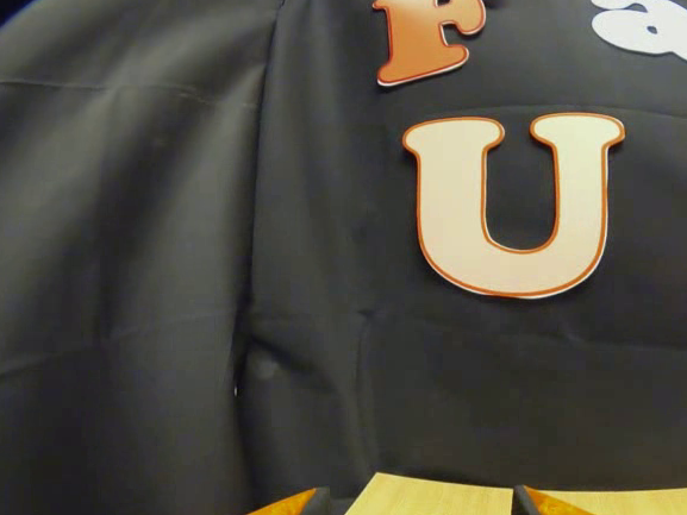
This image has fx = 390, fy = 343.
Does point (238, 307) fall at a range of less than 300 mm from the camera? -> Nope.
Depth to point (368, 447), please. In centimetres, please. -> About 63.5 cm.
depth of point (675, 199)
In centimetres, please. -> About 37.7 cm.
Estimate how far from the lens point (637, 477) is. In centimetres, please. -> About 38.8 cm.
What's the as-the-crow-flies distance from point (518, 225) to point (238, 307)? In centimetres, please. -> About 44.5 cm.
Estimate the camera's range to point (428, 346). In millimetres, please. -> About 592 mm.
